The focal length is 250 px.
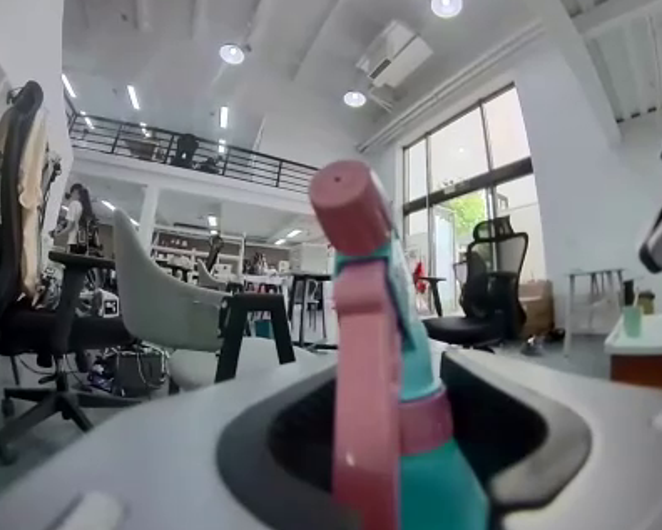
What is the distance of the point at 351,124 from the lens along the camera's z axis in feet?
22.643

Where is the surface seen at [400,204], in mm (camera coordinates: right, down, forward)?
(1726, -1518, 6066)

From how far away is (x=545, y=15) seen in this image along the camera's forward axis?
2.439 feet

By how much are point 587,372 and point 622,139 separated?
9.718 feet

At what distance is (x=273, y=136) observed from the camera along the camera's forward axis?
626.1 centimetres

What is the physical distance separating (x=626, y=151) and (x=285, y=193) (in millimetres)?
6443

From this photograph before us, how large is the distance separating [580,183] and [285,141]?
6.592m

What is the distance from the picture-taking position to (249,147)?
27.041 feet

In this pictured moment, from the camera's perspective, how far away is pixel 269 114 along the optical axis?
20.963 ft

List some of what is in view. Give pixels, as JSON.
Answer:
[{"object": "spray bottle", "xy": [447, 512]}]

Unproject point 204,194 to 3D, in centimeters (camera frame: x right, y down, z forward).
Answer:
(-278.6, -143.1, 530.7)

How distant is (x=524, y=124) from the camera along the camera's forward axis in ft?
9.320

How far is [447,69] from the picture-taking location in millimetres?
3925

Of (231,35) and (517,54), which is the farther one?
(231,35)

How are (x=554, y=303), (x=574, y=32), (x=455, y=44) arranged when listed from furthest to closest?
(x=455, y=44) → (x=554, y=303) → (x=574, y=32)

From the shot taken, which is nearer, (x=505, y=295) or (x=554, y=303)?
(x=505, y=295)

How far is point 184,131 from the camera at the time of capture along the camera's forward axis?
7.883m

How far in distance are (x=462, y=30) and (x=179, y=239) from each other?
822.4 centimetres
